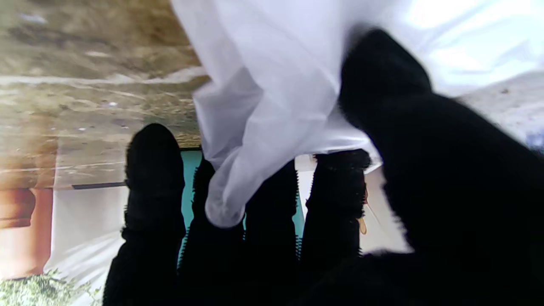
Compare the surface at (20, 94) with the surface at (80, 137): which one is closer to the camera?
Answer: the surface at (20, 94)
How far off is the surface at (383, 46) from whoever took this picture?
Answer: 2.5 inches
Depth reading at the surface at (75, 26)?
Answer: 2.4 inches
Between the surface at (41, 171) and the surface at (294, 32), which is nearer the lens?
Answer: the surface at (294, 32)
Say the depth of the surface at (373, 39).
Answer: 2.6 inches
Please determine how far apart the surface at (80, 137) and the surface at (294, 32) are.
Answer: 6.3 inches
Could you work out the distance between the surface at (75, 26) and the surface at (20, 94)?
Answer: 2.3 inches
